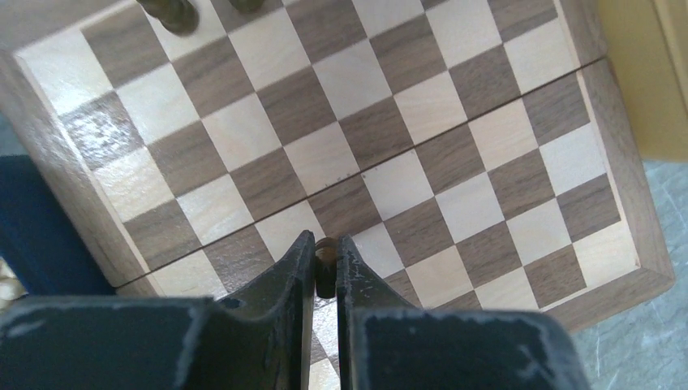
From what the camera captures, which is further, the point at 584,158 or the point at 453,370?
the point at 584,158

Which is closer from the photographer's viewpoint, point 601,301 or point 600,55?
point 600,55

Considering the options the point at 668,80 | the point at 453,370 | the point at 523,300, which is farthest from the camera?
the point at 523,300

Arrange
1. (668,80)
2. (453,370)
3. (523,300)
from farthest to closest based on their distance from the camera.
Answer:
1. (523,300)
2. (668,80)
3. (453,370)

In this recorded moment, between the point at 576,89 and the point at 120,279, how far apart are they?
260 millimetres

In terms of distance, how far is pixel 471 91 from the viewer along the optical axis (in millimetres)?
178

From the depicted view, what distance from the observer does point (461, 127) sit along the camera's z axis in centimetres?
18.1

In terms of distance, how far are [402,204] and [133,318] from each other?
162 millimetres

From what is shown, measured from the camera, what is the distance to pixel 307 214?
0.185 metres

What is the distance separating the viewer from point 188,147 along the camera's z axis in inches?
6.91

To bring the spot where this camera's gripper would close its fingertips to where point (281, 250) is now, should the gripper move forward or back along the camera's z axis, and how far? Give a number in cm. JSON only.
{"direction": "forward", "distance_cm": 3.8}

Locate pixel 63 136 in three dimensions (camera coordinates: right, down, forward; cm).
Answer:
(-13.8, -3.0, 17.2)

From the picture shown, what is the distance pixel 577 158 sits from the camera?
18.8cm

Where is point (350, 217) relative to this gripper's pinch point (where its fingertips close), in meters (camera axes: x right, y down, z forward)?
(0.010, -0.007, 0.037)

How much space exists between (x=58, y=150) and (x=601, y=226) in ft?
0.958

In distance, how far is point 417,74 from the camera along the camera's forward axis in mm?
176

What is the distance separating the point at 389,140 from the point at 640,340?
0.757ft

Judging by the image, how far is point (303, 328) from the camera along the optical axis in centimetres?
8.1

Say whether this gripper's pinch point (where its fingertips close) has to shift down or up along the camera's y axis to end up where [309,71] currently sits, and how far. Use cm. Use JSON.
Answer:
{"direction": "up", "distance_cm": 7.9}

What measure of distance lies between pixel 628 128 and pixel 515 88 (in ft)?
0.223

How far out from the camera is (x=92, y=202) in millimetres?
178

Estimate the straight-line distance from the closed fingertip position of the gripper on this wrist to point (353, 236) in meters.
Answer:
0.041

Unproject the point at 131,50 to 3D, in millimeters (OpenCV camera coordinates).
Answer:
(-102, -70, 167)

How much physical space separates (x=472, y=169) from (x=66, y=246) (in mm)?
211

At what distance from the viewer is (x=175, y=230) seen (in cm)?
18.2

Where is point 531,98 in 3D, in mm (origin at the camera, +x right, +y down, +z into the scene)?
(98, -51, 181)

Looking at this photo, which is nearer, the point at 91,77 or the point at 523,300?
the point at 91,77
